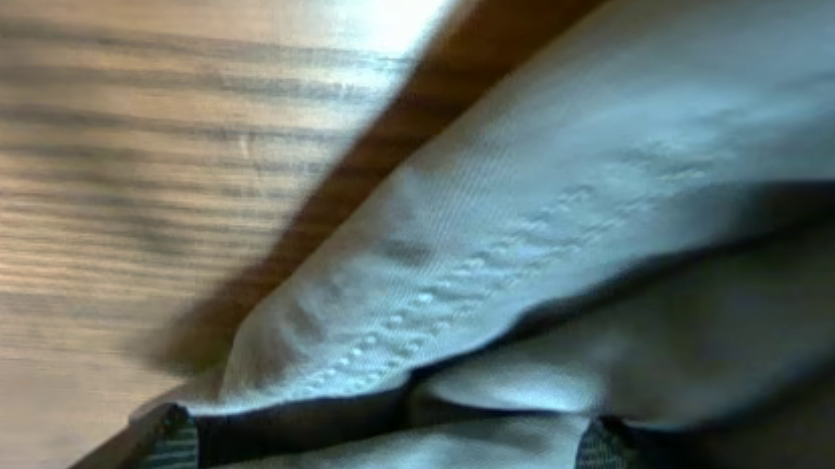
In the wrist camera, up or down from the end effector centerline, how far is the grey cloth @ column 815, row 63?
(A) 60 mm down
(B) 60 mm up
Answer: B
Q: lateral offset of the grey cloth @ column 815, row 63 from the end effector's fingertips.
(A) 35 mm to the left
(B) 35 mm to the right
Answer: B
